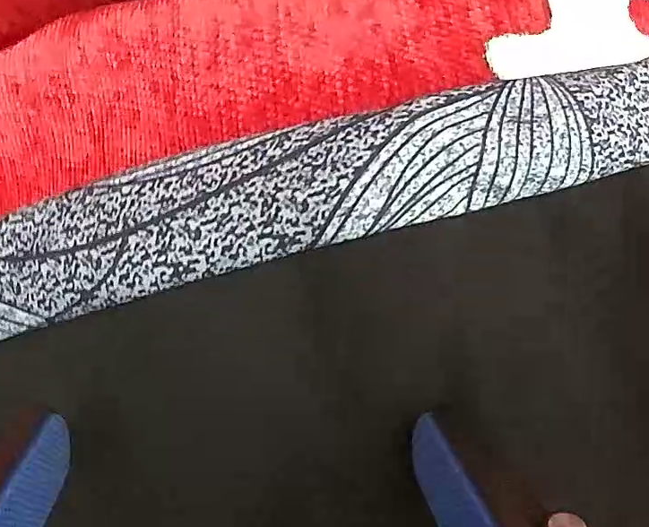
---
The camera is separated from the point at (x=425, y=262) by 154 mm.
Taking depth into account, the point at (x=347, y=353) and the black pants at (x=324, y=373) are 8 mm apart.
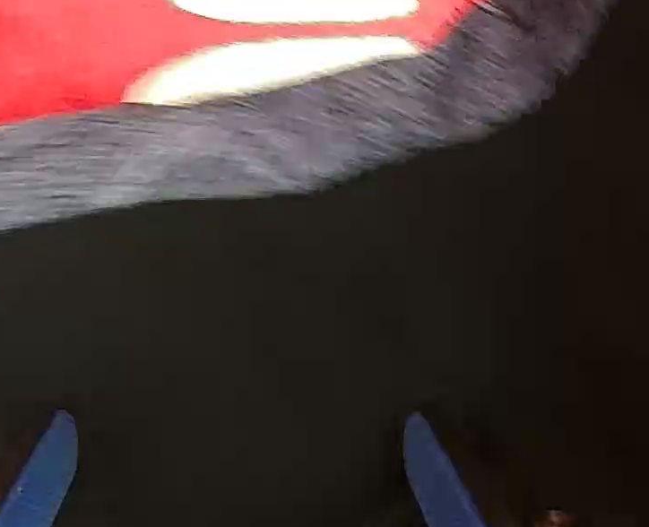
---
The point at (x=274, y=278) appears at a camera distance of 151 mm.
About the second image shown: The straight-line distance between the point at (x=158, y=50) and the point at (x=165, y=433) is 124 mm.
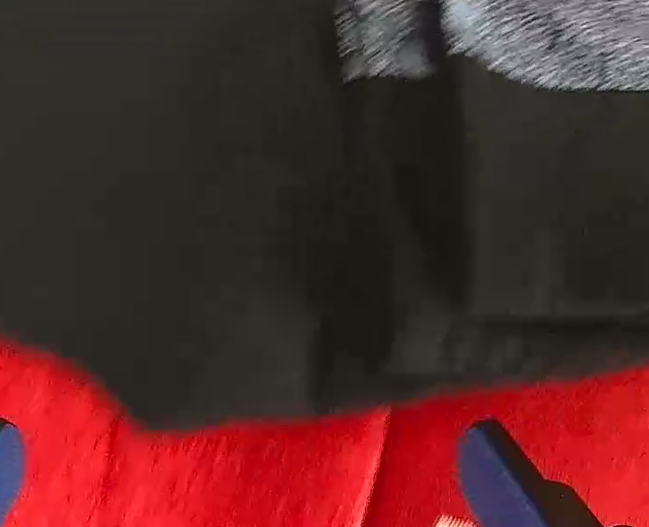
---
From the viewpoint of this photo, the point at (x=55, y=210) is 175 mm away.
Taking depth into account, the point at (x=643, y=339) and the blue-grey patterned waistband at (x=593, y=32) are 117 mm apart.
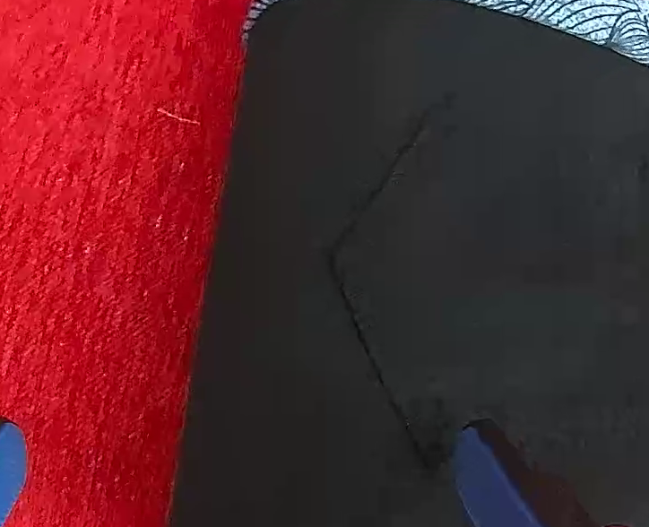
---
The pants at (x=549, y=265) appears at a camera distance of 138 mm.
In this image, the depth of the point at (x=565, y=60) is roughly 147 mm.
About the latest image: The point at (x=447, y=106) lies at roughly 137 mm from the camera.
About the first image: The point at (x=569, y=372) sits 140 mm from the camera.
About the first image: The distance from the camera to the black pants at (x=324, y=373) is 141 mm.
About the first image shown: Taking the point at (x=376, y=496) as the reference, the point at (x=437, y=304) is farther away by 21 mm.
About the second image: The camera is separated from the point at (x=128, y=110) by 148 mm.
